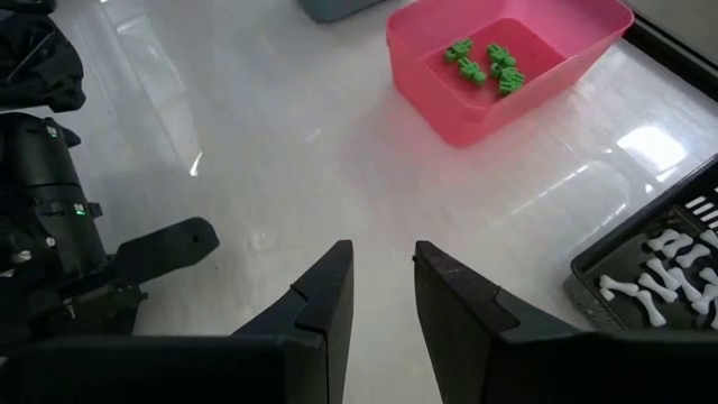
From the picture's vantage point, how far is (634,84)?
14.13 inches

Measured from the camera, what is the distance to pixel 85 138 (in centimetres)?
35.4

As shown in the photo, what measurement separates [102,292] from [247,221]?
118mm

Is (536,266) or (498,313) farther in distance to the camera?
(536,266)

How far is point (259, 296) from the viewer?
283 millimetres

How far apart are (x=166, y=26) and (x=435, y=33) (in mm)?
305

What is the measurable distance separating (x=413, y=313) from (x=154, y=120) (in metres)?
0.306

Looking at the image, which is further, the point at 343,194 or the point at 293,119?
the point at 293,119

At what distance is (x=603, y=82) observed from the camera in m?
0.362

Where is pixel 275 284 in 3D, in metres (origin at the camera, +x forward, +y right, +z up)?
(0.287, -0.064, -0.064)

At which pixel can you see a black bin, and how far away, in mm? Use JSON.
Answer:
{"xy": [662, 269], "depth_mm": 273}

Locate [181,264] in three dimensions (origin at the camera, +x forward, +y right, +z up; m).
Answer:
(0.229, -0.111, -0.039)

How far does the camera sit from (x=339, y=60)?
386mm

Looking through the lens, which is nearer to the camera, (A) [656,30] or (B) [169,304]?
(B) [169,304]

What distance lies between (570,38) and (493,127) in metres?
0.136

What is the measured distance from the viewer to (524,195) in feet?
1.025

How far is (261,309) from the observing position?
0.279 meters

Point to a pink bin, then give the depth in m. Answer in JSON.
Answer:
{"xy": [506, 62], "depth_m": 0.358}

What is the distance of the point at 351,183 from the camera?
0.323 meters
